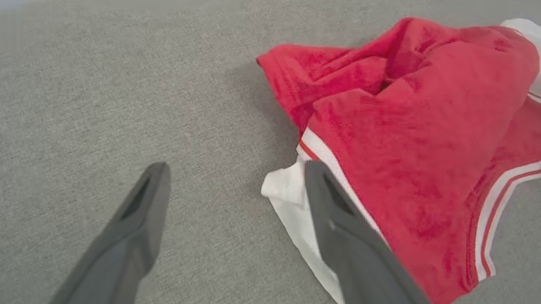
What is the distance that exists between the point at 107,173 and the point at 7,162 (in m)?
0.072

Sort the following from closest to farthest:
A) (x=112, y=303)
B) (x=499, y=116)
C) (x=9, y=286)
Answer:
(x=112, y=303)
(x=9, y=286)
(x=499, y=116)

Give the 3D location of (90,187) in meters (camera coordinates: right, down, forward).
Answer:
(-0.128, 0.025, 0.233)

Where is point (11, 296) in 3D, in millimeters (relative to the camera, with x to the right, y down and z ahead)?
(-159, 90, 200)

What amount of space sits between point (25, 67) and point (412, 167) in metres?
0.319

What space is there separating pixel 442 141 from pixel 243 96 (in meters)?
0.156

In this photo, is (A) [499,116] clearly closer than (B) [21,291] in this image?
No

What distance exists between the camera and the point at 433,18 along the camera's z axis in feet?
1.306

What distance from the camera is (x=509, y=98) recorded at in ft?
0.865

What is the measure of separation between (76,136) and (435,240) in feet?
0.927

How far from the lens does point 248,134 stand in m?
0.275

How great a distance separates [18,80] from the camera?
0.831 ft

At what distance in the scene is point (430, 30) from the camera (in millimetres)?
287

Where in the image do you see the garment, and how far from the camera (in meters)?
[424, 152], 0.250 meters

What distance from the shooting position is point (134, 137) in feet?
0.831

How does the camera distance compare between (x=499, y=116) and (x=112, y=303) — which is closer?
(x=112, y=303)

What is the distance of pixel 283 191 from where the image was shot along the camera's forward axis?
24.0 centimetres

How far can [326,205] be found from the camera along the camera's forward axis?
8.5 cm
